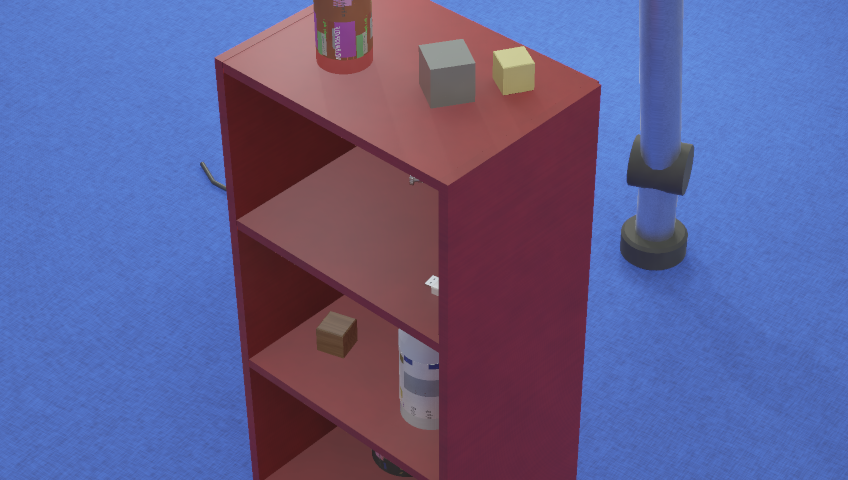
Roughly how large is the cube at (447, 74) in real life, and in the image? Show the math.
Actual size: about 5.5 cm
Edges: (442, 42), (452, 104)
Size in pixels = sqrt((452 - 442)^2 + (104 - 42)^2) = 63 px
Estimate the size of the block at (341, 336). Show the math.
Actual size: about 4.4 cm
Edges: (317, 328), (356, 341)
Size in pixels = sqrt((356 - 317)^2 + (341 - 328)^2) = 41 px
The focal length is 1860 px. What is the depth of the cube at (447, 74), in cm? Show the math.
Depth = focal length * actual size / size in pixels = 1860 * 5.5 / 63 = 162.4 cm
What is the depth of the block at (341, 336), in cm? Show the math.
Depth = focal length * actual size / size in pixels = 1860 * 4.4 / 41 = 199.6 cm
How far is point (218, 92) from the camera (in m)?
1.70
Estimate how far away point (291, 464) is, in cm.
203.3
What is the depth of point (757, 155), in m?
2.50
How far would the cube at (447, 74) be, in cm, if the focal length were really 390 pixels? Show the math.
Depth = focal length * actual size / size in pixels = 390 * 5.5 / 63 = 34.0 cm
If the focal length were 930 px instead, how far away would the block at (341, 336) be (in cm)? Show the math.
Depth = focal length * actual size / size in pixels = 930 * 4.4 / 41 = 99.8 cm
